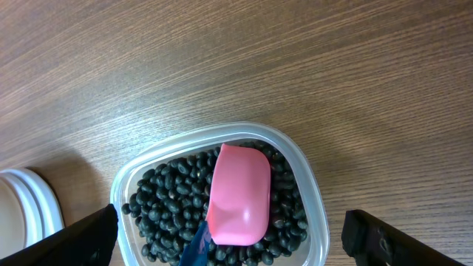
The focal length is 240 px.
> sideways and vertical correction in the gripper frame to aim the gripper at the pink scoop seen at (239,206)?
Right by 0.1in and down by 1.5in.
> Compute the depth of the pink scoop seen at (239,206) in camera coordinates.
Roughly 6.2in.
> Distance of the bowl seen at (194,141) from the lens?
Roughly 6.9in.
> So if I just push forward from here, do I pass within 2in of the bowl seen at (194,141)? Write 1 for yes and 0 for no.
1
